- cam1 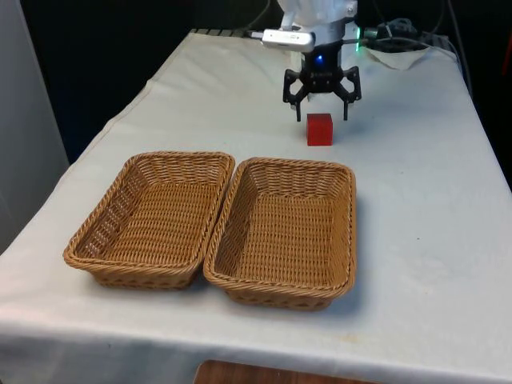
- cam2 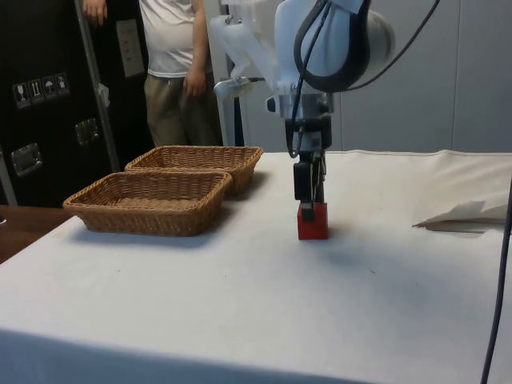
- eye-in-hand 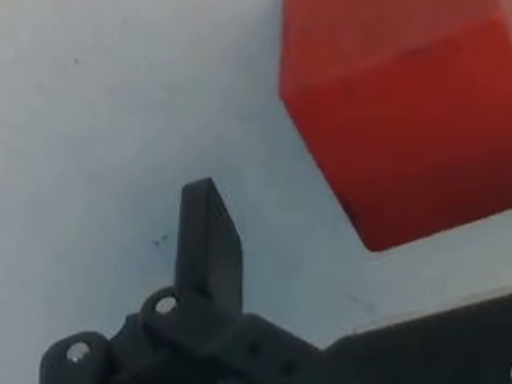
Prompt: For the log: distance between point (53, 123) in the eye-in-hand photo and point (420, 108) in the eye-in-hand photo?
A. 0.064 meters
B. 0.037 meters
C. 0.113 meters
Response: C. 0.113 meters

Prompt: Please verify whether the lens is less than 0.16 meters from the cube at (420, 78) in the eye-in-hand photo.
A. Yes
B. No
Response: B. No

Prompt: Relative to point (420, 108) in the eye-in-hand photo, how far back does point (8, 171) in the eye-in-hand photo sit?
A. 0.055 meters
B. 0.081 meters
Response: B. 0.081 meters

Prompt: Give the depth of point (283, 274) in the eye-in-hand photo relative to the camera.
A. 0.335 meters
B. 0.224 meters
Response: A. 0.335 meters

